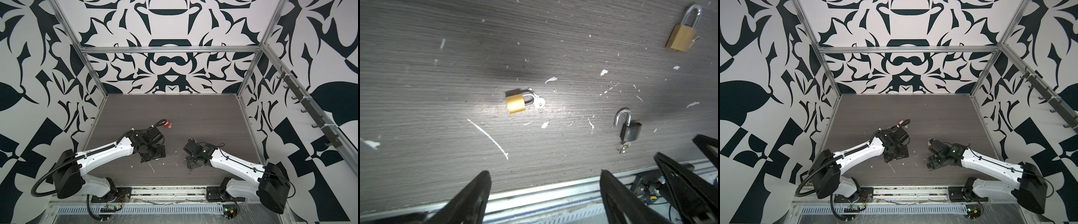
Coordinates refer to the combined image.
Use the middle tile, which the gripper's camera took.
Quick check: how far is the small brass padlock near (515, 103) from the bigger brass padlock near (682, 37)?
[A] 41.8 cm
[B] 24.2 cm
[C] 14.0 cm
B
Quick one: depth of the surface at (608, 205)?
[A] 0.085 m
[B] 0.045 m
A
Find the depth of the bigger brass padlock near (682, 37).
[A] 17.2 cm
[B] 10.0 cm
A
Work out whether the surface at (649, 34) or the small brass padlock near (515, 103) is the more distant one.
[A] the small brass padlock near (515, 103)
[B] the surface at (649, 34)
B
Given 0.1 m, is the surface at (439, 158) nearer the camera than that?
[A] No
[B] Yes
A
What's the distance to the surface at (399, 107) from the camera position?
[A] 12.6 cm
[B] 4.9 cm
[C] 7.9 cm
A
